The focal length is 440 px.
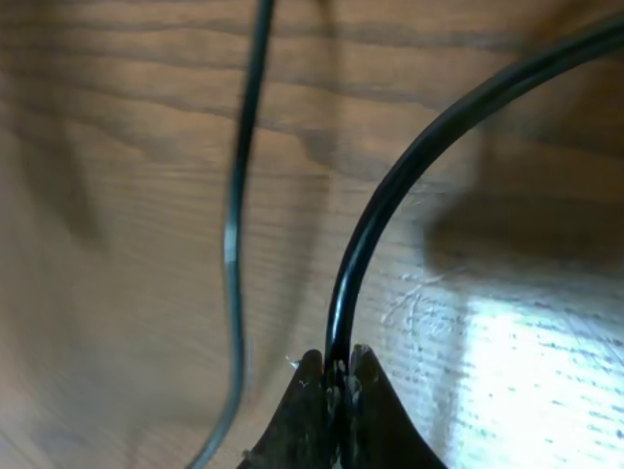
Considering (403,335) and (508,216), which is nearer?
(508,216)

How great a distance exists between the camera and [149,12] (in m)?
0.159

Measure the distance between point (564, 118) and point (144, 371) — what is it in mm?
211

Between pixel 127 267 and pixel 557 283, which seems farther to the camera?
pixel 127 267

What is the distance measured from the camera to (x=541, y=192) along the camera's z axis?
98 mm

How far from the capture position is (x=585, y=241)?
0.312 feet

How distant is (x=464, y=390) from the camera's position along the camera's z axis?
4.77 inches

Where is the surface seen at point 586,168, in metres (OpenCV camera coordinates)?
(0.059, -0.014, 0.092)

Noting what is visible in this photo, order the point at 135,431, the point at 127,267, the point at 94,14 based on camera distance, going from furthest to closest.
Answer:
1. the point at 135,431
2. the point at 127,267
3. the point at 94,14

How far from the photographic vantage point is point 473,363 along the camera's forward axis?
11.8 cm

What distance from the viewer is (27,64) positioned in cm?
21.7

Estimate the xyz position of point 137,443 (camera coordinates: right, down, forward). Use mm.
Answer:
(-96, 115, 247)

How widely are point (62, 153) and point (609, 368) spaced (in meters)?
0.235

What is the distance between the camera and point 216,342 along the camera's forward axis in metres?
0.182

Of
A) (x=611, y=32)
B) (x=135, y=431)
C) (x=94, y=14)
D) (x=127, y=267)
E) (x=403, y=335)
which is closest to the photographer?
(x=611, y=32)

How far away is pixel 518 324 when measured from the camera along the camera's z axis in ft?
0.354

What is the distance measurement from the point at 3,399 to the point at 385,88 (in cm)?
41.3

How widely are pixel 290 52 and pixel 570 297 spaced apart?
9.9cm

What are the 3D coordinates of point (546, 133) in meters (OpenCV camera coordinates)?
(0.052, -0.022, 0.094)

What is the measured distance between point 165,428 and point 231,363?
0.076 metres

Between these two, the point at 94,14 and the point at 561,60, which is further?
the point at 94,14

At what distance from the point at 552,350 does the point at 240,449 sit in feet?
0.455

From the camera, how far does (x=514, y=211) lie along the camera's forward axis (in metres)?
0.102
